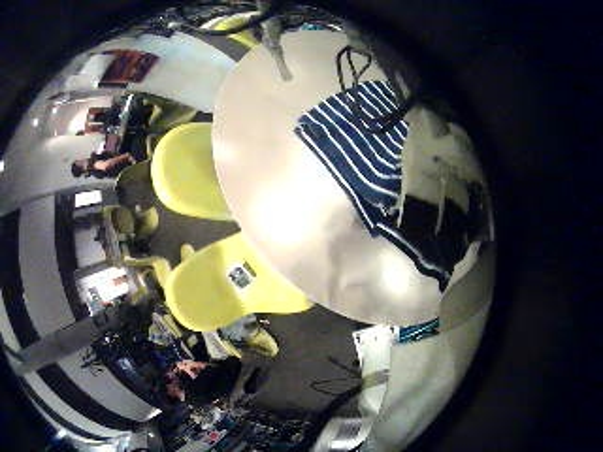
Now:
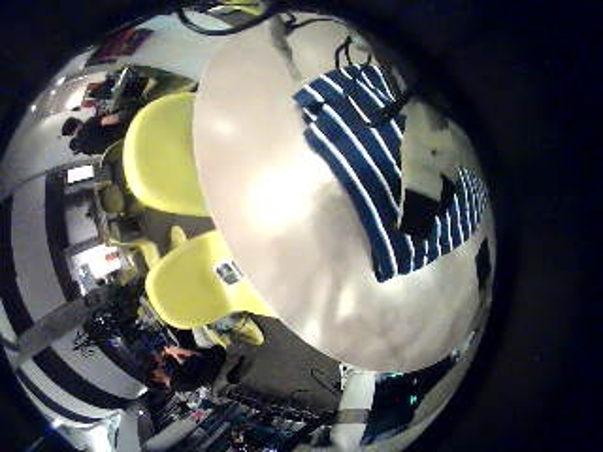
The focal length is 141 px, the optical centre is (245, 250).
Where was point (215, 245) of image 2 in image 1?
[227, 252]
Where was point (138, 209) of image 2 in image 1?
[148, 232]
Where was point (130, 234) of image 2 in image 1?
[140, 255]
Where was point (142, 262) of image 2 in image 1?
[152, 283]
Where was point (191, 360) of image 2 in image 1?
[205, 373]
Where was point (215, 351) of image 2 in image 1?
[230, 361]
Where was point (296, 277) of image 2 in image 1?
[296, 239]
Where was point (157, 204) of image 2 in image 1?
[182, 208]
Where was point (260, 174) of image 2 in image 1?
[263, 173]
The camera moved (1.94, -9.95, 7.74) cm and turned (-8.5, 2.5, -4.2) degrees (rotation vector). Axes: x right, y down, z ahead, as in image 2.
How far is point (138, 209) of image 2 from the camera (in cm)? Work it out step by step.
In image 1: (148, 232)
Lens distortion: too large to triangulate
Depth ≈ 201.0 cm
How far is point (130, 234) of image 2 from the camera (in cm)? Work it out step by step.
In image 1: (140, 255)
Lens distortion: too large to triangulate
Depth ≈ 252.2 cm
